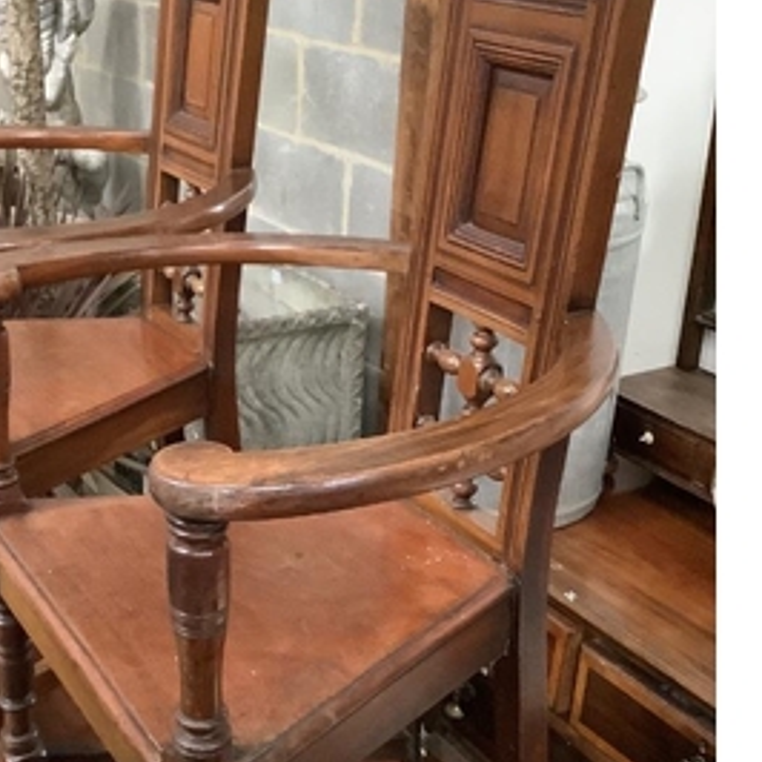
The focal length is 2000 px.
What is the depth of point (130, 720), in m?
1.88
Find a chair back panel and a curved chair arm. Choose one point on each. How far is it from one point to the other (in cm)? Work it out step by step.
Chair back panel: pixel (528, 130), depth ≈ 202.9 cm
Curved chair arm: pixel (391, 456), depth ≈ 173.9 cm
Difference across the image ≈ 37.7 cm
Depth difference = 202.9 − 173.9 = 29.0 cm
Distance = √(difference across the image² + depth difference²) = √(37.7² + 29.0²) = 47.6 cm
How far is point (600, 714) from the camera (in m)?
2.49
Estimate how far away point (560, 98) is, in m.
1.96
